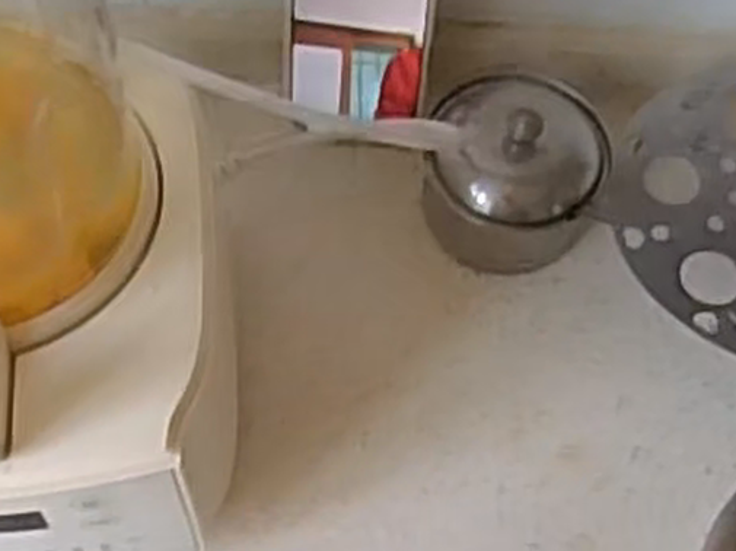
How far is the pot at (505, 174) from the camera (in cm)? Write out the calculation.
Edge pixels: (516, 73), (516, 274)
True size ≈ 10.3 cm
Size in pixels = 274 - 73 = 201 px
Focal length ≈ 1170 px
Distance = focal length * true size / size in pixels = 1170 * 10.3 / 201 = 60.0 cm
